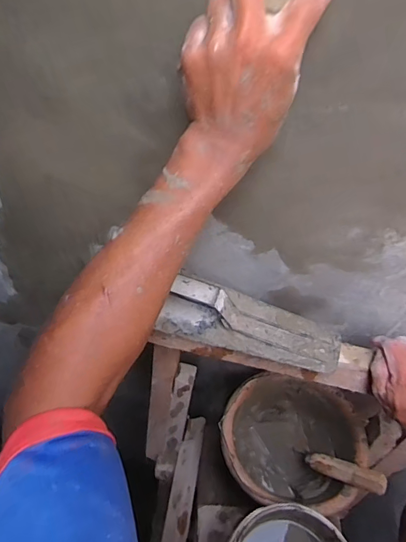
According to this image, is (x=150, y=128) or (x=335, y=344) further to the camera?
(x=335, y=344)

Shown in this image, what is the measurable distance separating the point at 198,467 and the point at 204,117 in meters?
0.787

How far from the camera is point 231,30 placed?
0.260 metres

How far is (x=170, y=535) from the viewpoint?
79.5 centimetres

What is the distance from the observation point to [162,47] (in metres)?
0.347

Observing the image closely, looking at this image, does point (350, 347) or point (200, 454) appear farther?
point (200, 454)

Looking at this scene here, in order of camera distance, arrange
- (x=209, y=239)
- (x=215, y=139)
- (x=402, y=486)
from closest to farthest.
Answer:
(x=215, y=139) → (x=209, y=239) → (x=402, y=486)

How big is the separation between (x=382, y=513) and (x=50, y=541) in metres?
0.857

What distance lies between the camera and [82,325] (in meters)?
0.280

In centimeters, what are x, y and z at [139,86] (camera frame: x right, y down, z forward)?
(-5.9, -17.0, 38.0)

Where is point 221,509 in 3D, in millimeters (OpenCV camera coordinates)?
(35, 456, 789)

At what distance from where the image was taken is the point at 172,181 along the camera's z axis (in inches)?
11.84

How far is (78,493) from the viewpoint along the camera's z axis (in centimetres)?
23.6

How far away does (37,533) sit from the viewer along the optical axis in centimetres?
22.2

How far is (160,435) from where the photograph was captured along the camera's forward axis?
94.7 centimetres

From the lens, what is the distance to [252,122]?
0.286m

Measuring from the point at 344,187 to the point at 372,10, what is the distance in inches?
6.59

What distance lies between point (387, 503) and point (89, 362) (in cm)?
84.4

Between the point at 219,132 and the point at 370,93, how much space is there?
0.137 meters

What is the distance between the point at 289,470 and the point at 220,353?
353mm

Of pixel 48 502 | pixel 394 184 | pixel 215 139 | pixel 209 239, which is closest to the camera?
pixel 48 502

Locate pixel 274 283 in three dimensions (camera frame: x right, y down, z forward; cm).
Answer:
(10.3, 1.8, 59.8)

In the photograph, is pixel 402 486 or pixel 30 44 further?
pixel 402 486
